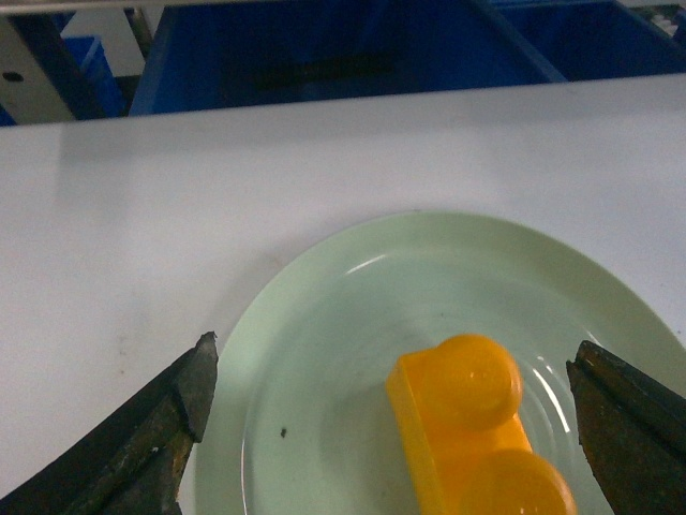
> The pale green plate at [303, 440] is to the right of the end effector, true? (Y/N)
N
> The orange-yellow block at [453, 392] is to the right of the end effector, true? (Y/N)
Y
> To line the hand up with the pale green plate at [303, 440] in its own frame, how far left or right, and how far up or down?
2.7 centimetres to the left; 6.7 centimetres down
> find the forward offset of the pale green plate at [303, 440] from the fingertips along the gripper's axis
3.0 centimetres
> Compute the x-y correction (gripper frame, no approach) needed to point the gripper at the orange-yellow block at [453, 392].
1.9 centimetres to the right; 2.0 centimetres down
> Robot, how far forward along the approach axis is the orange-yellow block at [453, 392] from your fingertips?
1.0 centimetres
